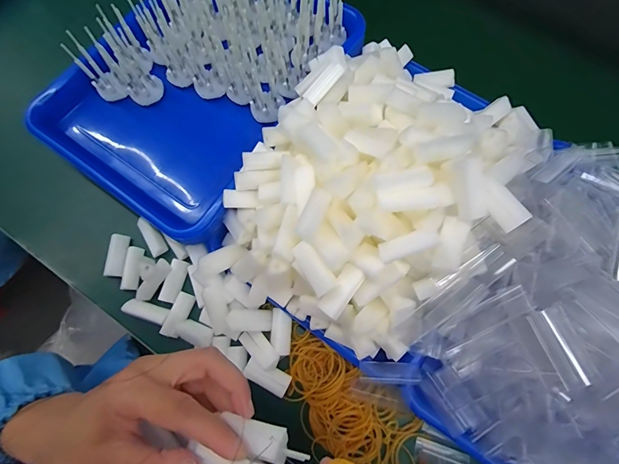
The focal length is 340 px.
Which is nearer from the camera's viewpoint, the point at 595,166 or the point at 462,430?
the point at 462,430

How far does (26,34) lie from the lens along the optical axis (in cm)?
52.8

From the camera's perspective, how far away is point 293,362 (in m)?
0.340

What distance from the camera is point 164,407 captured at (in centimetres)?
20.1

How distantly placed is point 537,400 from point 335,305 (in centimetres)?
17.4

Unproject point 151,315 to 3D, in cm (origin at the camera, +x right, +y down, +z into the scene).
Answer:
(-16.3, 8.6, 34.9)

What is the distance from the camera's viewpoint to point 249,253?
0.301 metres

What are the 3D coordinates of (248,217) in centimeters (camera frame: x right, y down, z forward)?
(-5.5, -1.3, 30.9)

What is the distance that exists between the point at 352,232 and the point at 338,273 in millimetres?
41

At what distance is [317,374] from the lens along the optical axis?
334 millimetres

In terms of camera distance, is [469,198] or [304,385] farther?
[304,385]

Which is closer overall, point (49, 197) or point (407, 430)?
point (407, 430)

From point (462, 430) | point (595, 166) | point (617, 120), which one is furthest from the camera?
point (617, 120)

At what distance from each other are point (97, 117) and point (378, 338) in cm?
40.3

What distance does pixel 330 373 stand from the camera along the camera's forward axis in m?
0.331

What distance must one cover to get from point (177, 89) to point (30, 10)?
1.061 feet

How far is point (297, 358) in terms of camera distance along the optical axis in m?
0.340

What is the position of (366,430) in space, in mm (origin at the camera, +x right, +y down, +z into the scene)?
(53, 185, 315)

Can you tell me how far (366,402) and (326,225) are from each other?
0.600 feet

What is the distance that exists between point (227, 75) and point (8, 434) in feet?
1.207

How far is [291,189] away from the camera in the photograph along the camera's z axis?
291 mm

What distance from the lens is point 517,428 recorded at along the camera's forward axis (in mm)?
279

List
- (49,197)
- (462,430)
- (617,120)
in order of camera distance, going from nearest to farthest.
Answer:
1. (462,430)
2. (49,197)
3. (617,120)
